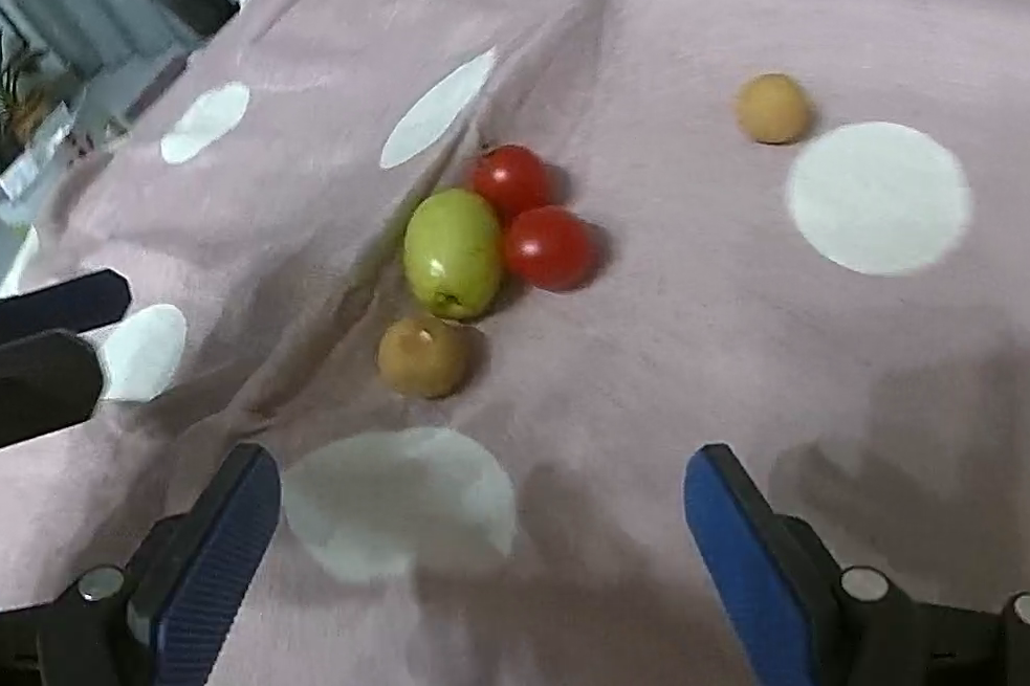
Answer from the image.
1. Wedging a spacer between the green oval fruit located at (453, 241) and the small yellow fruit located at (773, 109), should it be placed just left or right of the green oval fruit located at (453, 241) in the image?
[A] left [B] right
B
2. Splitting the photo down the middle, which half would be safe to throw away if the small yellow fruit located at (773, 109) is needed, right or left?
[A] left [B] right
A
